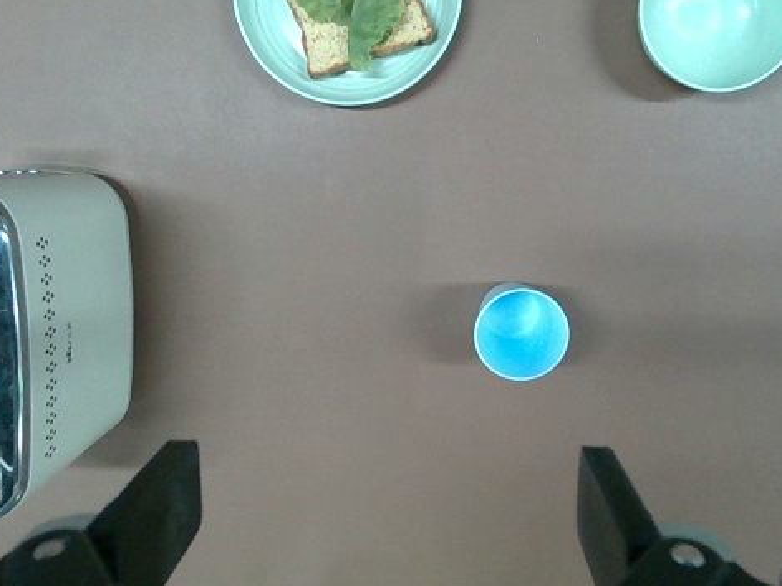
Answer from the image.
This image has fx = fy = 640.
> In the wrist camera's image, what's the vertical gap between the toaster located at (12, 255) and the gripper's pointing direction?
2.7 centimetres up
> Left or right of the gripper: the blue cup located at (522, 326)?
right
> If the gripper moves 50 centimetres in the direction it points, is it still short of the toaster, or not?
no
